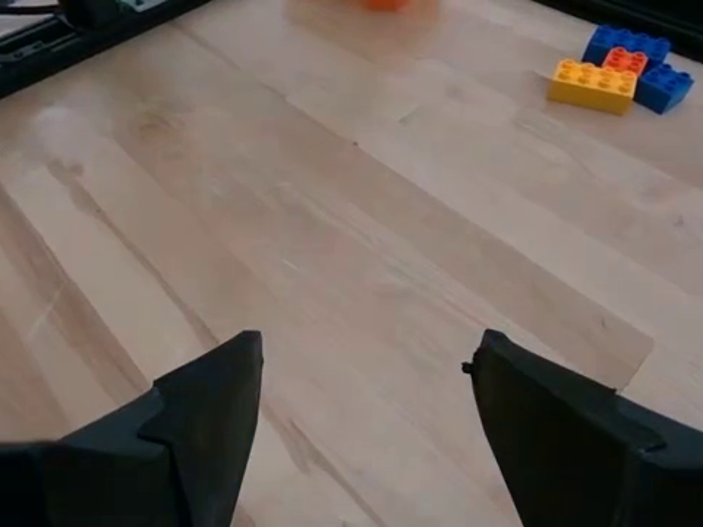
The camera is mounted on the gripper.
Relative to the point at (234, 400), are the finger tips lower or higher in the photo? higher
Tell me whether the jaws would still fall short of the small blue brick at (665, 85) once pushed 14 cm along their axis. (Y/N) Y
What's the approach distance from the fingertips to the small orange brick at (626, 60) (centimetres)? 35.0
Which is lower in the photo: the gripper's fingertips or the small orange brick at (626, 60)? the gripper's fingertips
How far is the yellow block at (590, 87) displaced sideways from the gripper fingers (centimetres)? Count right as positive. 20.9
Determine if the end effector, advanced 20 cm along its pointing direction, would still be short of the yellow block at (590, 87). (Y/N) Y
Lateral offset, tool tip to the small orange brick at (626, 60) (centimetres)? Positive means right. 24.9
